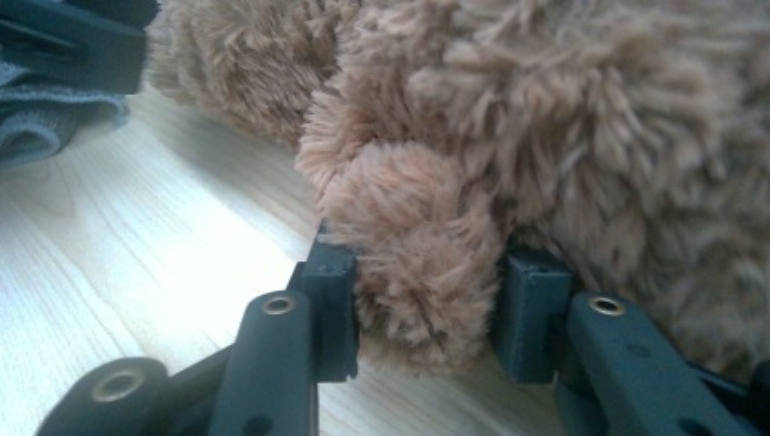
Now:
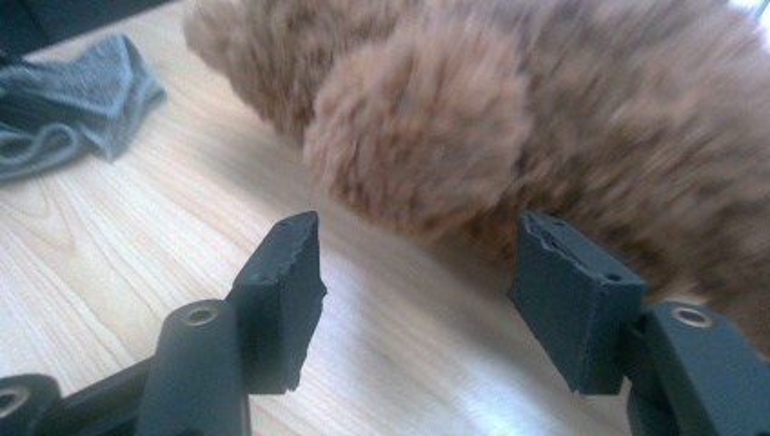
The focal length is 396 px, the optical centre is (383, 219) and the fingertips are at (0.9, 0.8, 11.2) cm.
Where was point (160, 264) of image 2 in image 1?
[167, 228]
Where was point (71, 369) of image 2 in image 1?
[67, 354]
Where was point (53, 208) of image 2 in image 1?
[54, 170]
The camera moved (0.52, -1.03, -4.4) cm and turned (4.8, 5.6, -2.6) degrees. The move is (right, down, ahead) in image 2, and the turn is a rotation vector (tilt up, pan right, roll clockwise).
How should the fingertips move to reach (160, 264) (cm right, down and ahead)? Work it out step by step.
In image 1: (167, 228)
Lens distortion: small
Without the rotation = (167, 228) rotated by (-4.8, -5.6, 2.6) degrees = (112, 252)
Shift in x = 112 − 160 = -48 px
Pixels from centre = 112 − 383 = -271 px
Depth = (focal length × move right − pixels from centre × move ahead) / shift = (396 × 0.52 − (-271) × (-4.4)) / (-48) = (205.92 − 1192.4) / (-48) = -986.48 / (-48) = 20.6 cm
Right of the camera = (x − centre x) × depth / focal length = (160 − 383) × 20.6 / 396 = -11.6 cm
Down from the camera = (y − centre y) × depth / focal length = (264 − 219) × 20.6 / 396 = 2.3 cm
From the fingertips = (right, down, depth) − fingertips = (-11.6, 2.3, 20.6) − (0.9, 0.8, 11.2) = (-12.5, 1.5, 9.4) cm
If I closed now, would that point be between the fingertips? no
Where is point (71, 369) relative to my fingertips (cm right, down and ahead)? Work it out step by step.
In image 1: (67, 354)
Lens distortion: small
Without the rotation = (67, 354) rotated by (-4.8, -5.6, 2.6) degrees = (-22, 389)
Shift in x = -22 − 71 = -93 px
Pixels from centre = -22 − 383 = -405 px
Depth = (focal length × move right − pixels from centre × move ahead) / shift = (396 × 0.52 − (-405) × (-4.4)) / (-93) = (205.92 − 1782) / (-93) = -1576.08 / (-93) = 16.9 cm
Right of the camera ≈ -13.5 cm
Down from the camera ≈ 6.5 cm
From the fingertips = (right, down, depth) − fingertips = (-13.5, 6.5, 16.9) − (0.9, 0.8, 11.2) = (-14.4, 5.7, 5.7) cm
If I closed now, would that point be between the fingertips? no
